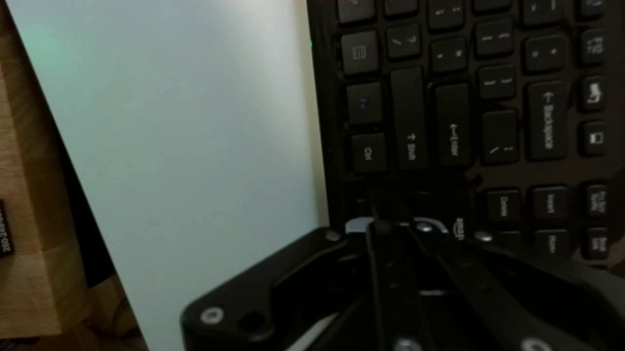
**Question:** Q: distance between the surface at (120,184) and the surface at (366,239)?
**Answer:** 0.163 meters

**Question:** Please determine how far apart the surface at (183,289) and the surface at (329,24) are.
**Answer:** 0.172 meters

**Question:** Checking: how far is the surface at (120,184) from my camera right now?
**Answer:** 0.214 meters

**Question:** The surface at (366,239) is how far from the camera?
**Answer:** 0.124 meters

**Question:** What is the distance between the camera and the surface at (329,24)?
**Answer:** 0.169 meters

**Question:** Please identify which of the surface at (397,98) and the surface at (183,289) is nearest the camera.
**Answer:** The surface at (397,98)

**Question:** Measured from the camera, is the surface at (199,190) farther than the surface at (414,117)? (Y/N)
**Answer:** Y

